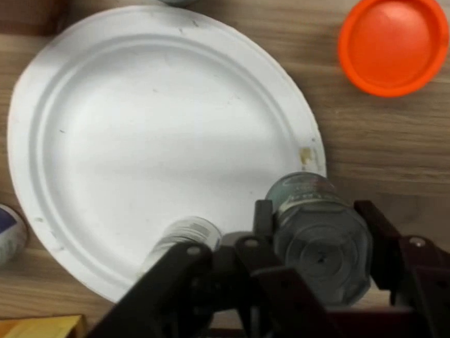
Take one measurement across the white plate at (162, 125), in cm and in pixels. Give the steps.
Real size: about 14.7 cm
Edge pixels: (90, 17), (196, 215)
Apparent size = sqrt((196 - 90)^2 + (215 - 17)^2) = 225 px
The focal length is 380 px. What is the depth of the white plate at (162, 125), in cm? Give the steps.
Distance = focal length * real size / apparent size = 380 * 14.7 / 225 = 24.8 cm
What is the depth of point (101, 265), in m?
0.291
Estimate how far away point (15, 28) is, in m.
0.211
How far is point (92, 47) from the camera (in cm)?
23.3
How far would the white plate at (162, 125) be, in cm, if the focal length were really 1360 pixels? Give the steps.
Distance = focal length * real size / apparent size = 1360 * 14.7 / 225 = 88.9 cm
